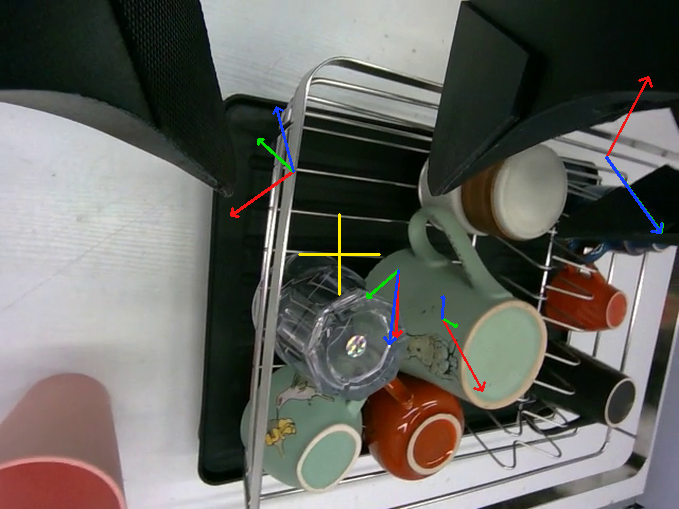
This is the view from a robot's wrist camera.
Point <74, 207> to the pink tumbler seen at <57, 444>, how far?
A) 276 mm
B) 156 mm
B

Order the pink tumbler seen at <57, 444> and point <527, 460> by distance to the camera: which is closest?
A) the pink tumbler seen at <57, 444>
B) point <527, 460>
A

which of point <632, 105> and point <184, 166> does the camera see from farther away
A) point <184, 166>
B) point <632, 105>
A

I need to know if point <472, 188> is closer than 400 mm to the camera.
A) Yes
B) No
A

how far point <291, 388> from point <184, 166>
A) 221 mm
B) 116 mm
A

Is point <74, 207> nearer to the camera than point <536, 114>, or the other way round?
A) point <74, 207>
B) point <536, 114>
B

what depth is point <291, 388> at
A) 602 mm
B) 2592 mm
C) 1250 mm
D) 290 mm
D

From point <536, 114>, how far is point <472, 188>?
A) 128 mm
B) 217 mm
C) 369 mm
B

